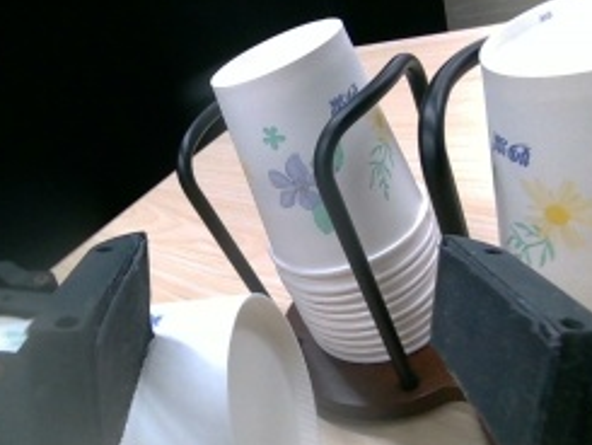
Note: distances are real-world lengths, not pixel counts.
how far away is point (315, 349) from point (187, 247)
~19.4cm
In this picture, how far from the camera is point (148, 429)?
~9.3cm
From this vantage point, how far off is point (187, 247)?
~41.7cm
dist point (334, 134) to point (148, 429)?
~10.3cm
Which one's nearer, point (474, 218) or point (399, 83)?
point (474, 218)
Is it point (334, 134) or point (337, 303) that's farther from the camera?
point (337, 303)
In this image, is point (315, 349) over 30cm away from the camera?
nope
